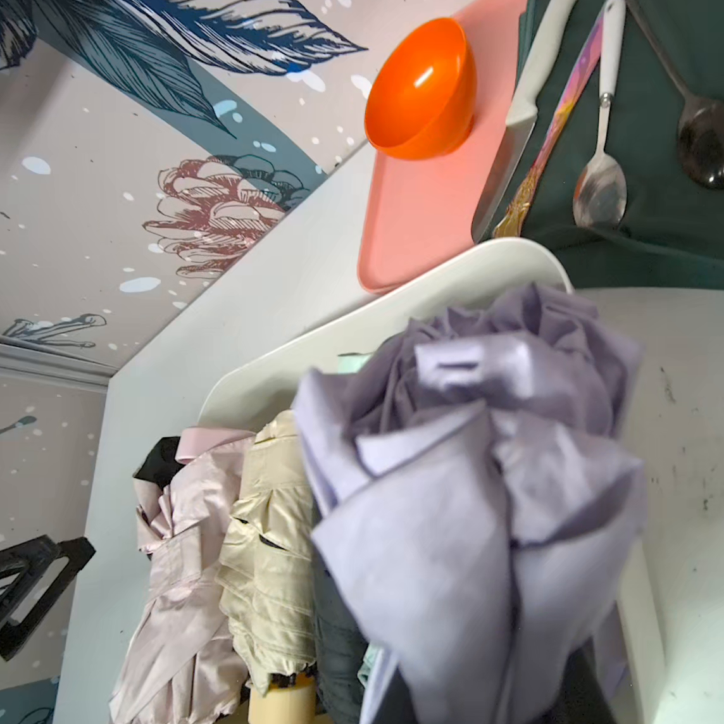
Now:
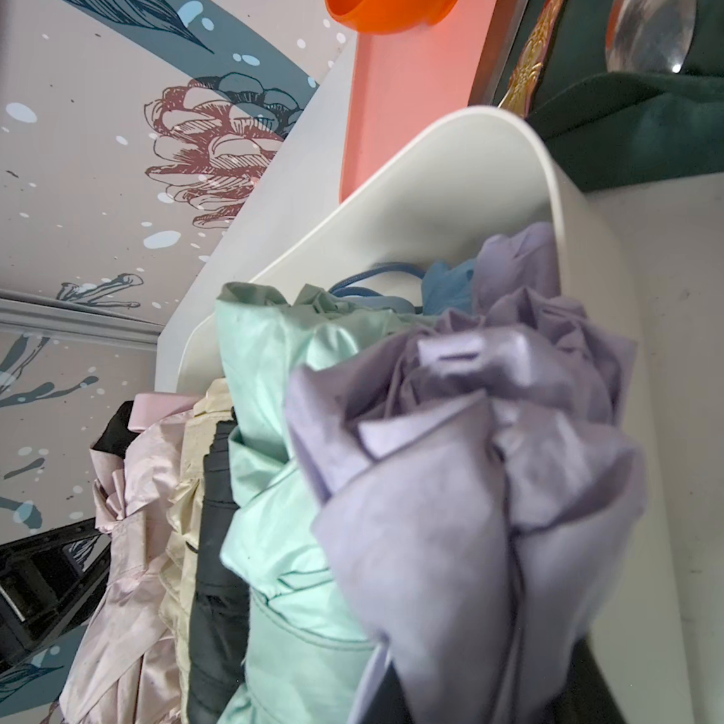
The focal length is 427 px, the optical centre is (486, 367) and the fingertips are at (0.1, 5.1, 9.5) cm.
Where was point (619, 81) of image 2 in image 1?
[582, 231]
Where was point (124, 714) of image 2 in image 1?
[180, 709]
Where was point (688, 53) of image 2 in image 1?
[623, 217]
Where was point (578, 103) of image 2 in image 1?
[557, 236]
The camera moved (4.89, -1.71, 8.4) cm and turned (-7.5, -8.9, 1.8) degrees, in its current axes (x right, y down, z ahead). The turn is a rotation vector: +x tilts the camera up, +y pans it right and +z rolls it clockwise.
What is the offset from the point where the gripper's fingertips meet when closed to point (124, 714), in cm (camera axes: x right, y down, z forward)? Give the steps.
Match in image 1: (180, 709)
Lens distortion: small
Without the rotation = (180, 709) rotated by (7.5, 8.9, -1.8) degrees = (299, 609)
Disparity in x = 299 - 124 = 175 px
Pixels from centre = 299 - 486 = -187 px
Depth = (focal length · move right - pixels from centre · move ahead) / disparity = (427 · 4.89 - (-187) · 8.4) / 175 = (2088.03 - (-1570.8)) / 175 = 3658.83 / 175 = 20.9 cm
Right of the camera ≈ -17.8 cm
Down from the camera ≈ 15.9 cm
From the fingertips = (right, down, depth) - fingertips = (-17.8, 15.9, 20.9) - (0.1, 5.1, 9.5) = (-17.9, 10.8, 11.4) cm
Would the fingertips close on that exact spot? no
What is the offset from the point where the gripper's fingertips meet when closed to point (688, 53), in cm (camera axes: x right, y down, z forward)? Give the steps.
Match in image 1: (623, 217)
Lens distortion: small
Without the rotation = (623, 217) rotated by (7.5, 8.9, -1.8) degrees = (705, 132)
Disparity in y = 132 - 53 = 79 px
Pixels from centre = 132 - 367 = -235 px
Depth = (focal length · move down - pixels from centre · move ahead) / disparity = (427 · (-1.71) - (-235) · 8.4) / 79 = (-730.17 - (-1974)) / 79 = 1243.83 / 79 = 15.7 cm
Right of the camera ≈ 7.5 cm
Down from the camera ≈ -10.8 cm
From the fingertips = (right, down, depth) - fingertips = (7.5, -10.8, 15.7) - (0.1, 5.1, 9.5) = (7.4, -15.9, 6.2) cm
Would the fingertips close on that exact spot? no
